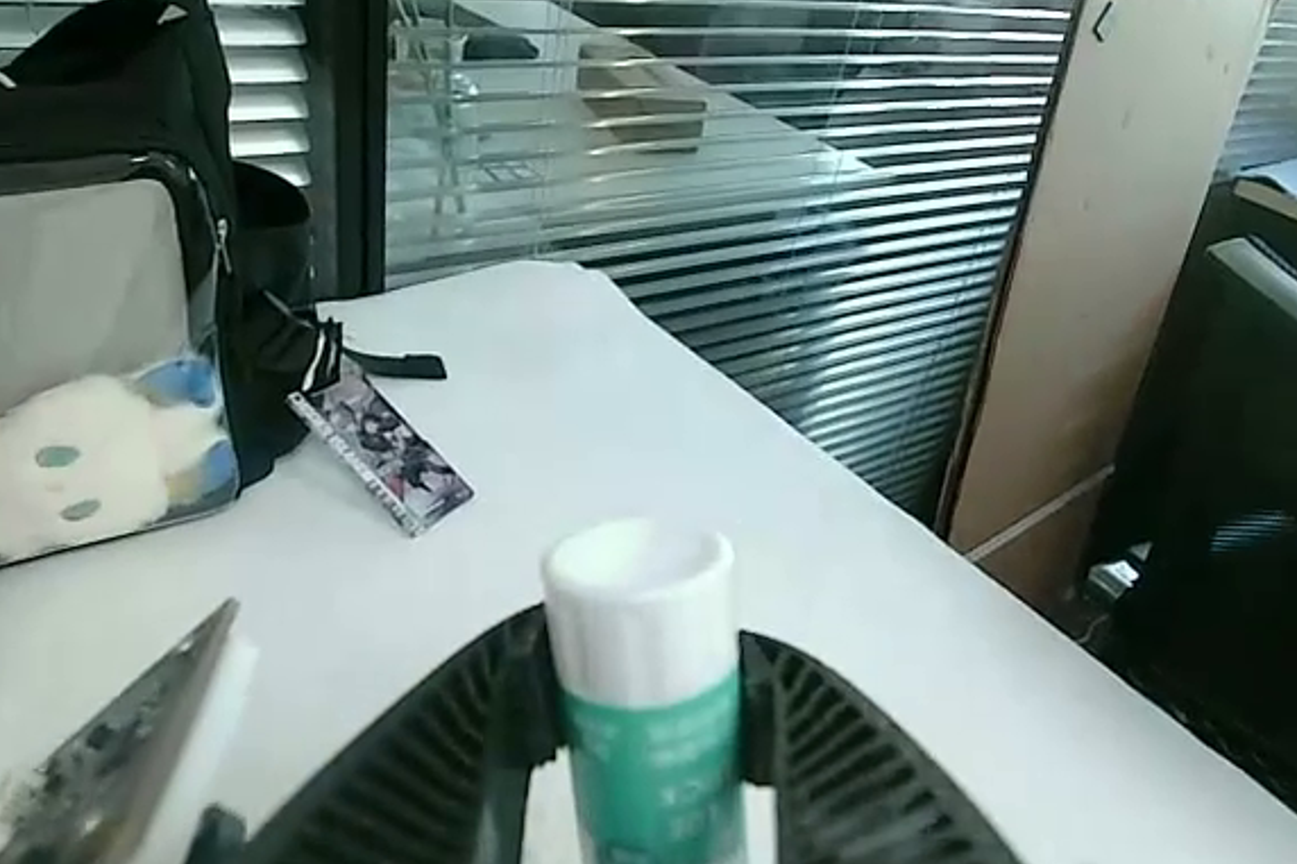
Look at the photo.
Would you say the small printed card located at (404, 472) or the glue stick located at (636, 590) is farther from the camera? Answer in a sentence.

Depth comparison of the small printed card located at (404, 472) and the glue stick located at (636, 590): the farther is the small printed card.

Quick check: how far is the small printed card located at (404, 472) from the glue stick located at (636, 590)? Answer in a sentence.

The vector from the small printed card located at (404, 472) to the glue stick located at (636, 590) has a length of 18.1 in.

